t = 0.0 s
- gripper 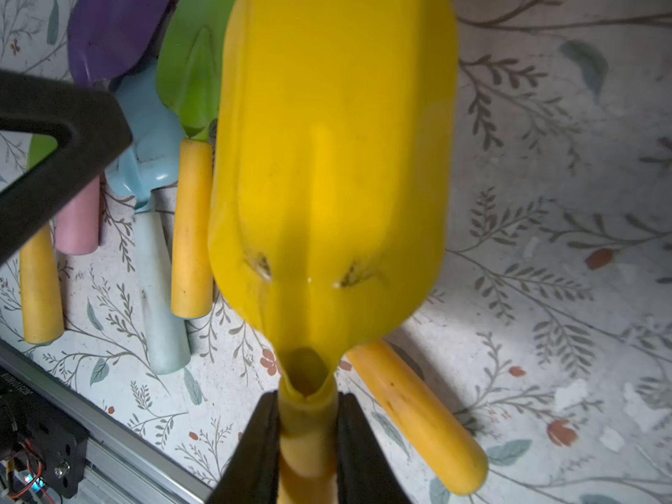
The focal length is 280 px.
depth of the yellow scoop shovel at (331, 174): 0.067 m
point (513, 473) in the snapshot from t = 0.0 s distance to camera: 0.158 m
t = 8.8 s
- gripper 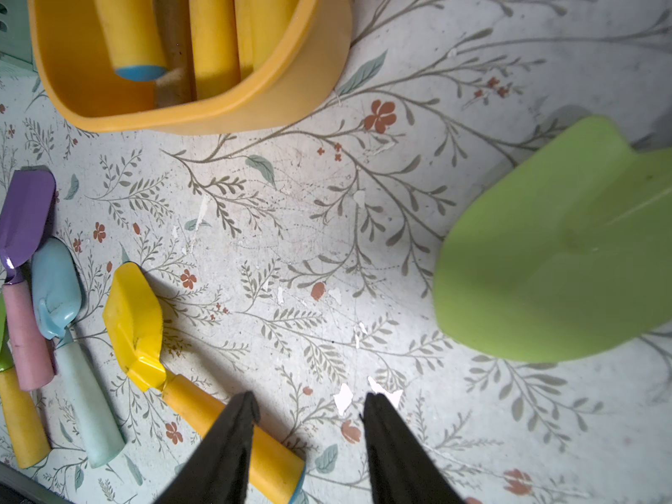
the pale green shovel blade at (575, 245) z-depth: 0.125 m
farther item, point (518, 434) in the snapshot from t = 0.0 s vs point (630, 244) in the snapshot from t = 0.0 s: point (518, 434) in the snapshot from t = 0.0 s
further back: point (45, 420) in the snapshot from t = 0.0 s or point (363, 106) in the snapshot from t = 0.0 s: point (45, 420) in the snapshot from t = 0.0 s
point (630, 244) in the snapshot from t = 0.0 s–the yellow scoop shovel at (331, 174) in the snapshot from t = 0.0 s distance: 0.145 m
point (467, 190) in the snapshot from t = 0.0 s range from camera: 0.147 m
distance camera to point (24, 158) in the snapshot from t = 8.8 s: 0.255 m
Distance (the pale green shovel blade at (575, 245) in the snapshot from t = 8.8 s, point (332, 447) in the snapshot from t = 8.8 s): 0.162 m
